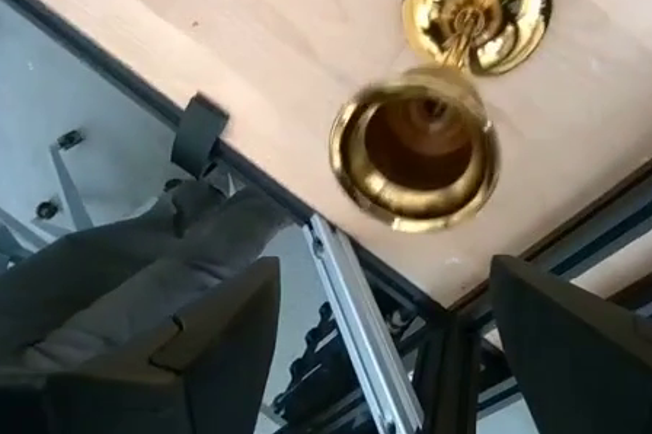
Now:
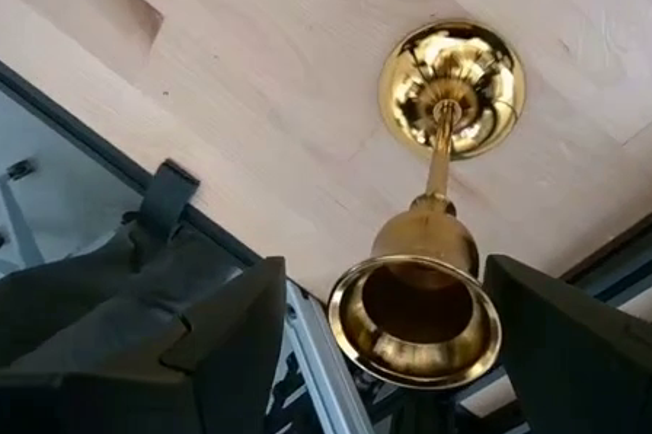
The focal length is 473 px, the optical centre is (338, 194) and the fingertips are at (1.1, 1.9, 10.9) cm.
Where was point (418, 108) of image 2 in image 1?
[442, 28]
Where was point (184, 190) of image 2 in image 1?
[214, 124]
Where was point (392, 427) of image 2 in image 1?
[418, 359]
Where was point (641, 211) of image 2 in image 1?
out of view
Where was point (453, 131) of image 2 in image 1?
[475, 43]
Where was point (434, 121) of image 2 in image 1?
[457, 36]
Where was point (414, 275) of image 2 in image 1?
[421, 140]
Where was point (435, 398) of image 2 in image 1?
[462, 331]
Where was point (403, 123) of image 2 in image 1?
[426, 42]
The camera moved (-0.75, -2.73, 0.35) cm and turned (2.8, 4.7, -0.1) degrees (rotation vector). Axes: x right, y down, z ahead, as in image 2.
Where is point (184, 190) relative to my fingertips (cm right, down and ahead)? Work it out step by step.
Same point in image 1: (214, 124)
Lens distortion: small
Corrected for the turn = (214, 124) rotated by (-2.8, -4.7, 0.1) degrees = (173, 146)
Disparity in y = 146 - 190 = -44 px
Pixels from centre = 146 - 194 = -48 px
Depth = (focal length * move down - pixels from centre * move ahead) / disparity = (473 * (-2.73) - (-48) * 0.35) / (-44) = (-1291.29 - (-16.8)) / (-44) = -1274.49 / (-44) = 29.0 cm
Right of the camera = (x - centre x) * depth / focal length = (184 - 338) * 29.0 / 473 = -9.4 cm
Down from the camera = (y - centre y) * depth / focal length = (190 - 194) * 29.0 / 473 = -0.2 cm
From the fingertips = (right, down, depth) - fingertips = (-9.4, -0.2, 29.0) - (1.1, 1.9, 10.9) = (-10.5, -2.1, 18.1) cm
Would the fingertips close on that exact spot? no
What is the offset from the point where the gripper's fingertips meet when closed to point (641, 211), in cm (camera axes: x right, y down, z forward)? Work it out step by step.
Same point in image 1: out of view, so can't triangulate
Depth ≈ 23.1 cm
Right of the camera = (x - centre x) * depth / focal length = (641 - 338) * 23.1 / 473 = 14.8 cm
Down from the camera = (y - centre y) * depth / focal length = (211 - 194) * 23.1 / 473 = 0.8 cm
From the fingertips = (right, down, depth) - fingertips = (14.8, 0.8, 23.1) - (1.1, 1.9, 10.9) = (13.7, -1.1, 12.2) cm
Would the fingertips close on that exact spot? no
